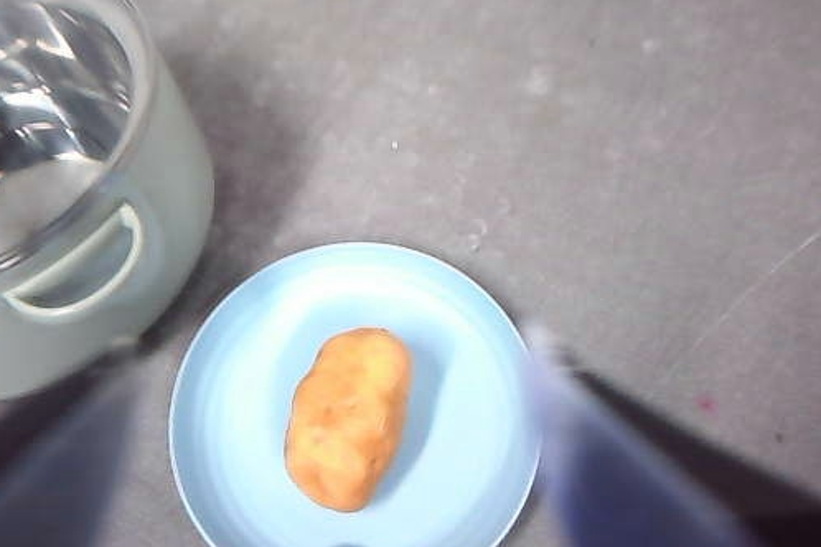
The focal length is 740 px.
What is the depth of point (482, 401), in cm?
41.1
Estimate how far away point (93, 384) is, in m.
0.11
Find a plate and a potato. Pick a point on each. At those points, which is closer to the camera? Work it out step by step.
Plate: pixel (243, 435), depth: about 41.8 cm
Potato: pixel (347, 417), depth: about 36.2 cm
Compare the depths: 36.2 < 41.8
Closer: potato
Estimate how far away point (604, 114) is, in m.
0.51
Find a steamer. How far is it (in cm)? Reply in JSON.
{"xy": [152, 236], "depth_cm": 39.9}
